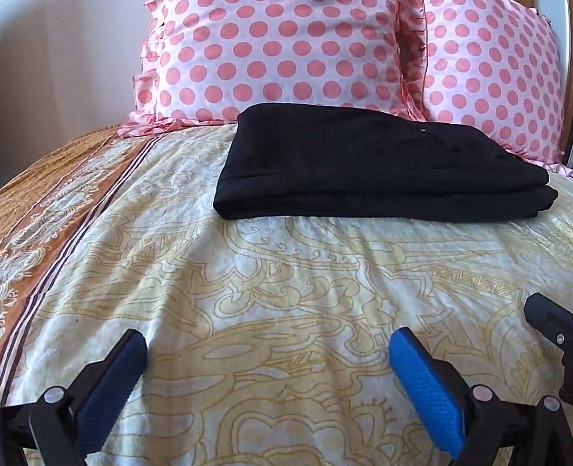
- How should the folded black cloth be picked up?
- Pinch the folded edge gently
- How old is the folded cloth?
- Can't tell from the photo
- Determine whether the bed seen at 270,284 is positioned at a distance of less than 8 cm from the camera. (yes/no)
- No
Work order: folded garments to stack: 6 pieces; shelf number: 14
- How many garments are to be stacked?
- The work order says 6 pieces.
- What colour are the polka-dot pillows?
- They are pink with darker pink dots.
- Could you work out the distance between the spot at pixel 375,289 and the bed seen at 270,284?
- 5.4 cm
